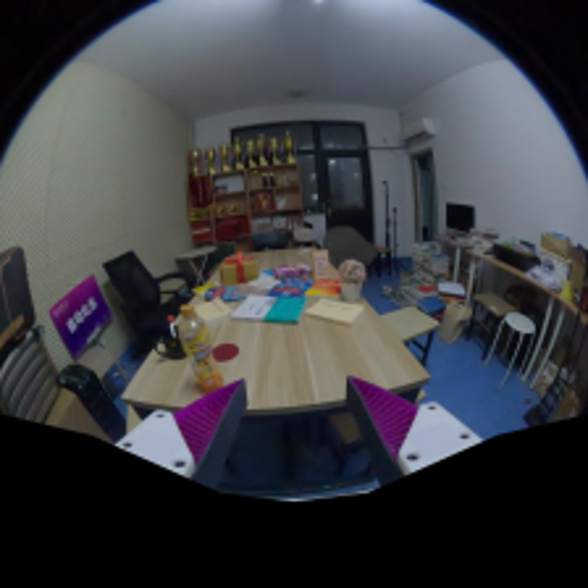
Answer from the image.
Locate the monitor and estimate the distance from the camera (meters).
(460, 221), 2.20 metres
